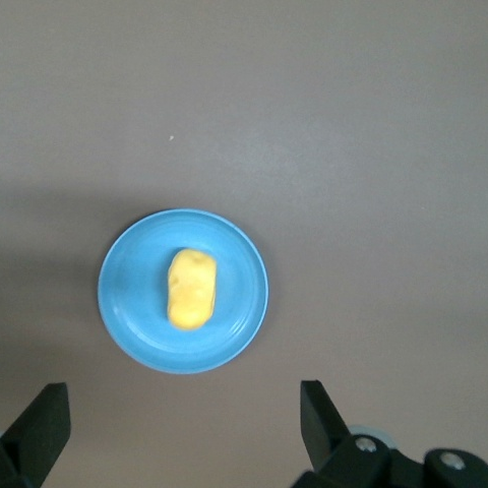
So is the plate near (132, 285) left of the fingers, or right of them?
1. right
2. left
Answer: 2
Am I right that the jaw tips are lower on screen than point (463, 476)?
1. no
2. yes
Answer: 1
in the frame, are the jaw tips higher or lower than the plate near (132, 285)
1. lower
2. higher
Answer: 1
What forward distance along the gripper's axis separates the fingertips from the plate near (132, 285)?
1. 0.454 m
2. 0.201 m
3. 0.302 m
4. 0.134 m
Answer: 3
